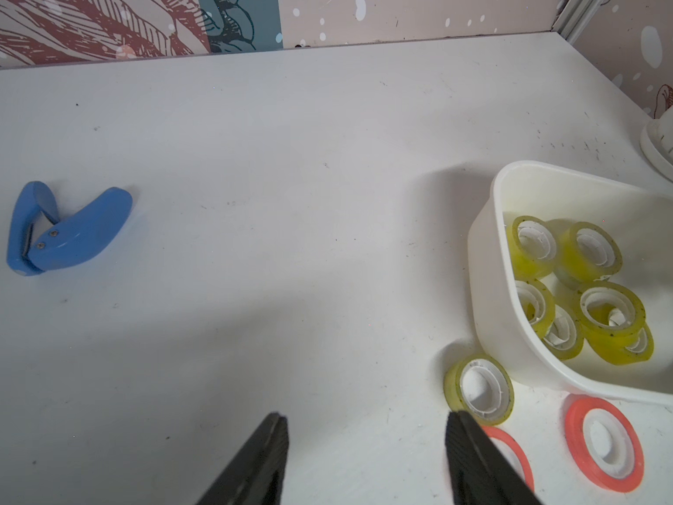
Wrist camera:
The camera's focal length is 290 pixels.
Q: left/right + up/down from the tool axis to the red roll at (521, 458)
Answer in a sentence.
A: That's 99 mm to the right and 107 mm down.
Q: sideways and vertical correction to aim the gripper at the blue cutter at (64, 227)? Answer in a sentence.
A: Go 187 mm to the left and 21 mm up.
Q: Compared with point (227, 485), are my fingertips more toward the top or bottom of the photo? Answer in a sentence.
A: The fingertips are closer to the top edge than point (227, 485).
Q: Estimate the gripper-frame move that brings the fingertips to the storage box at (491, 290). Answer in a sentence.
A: The fingertips will meet the storage box at (491, 290) after a gripper-frame move of 83 mm to the right, 22 mm down and 107 mm forward.
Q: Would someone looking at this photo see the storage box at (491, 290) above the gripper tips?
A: Yes.
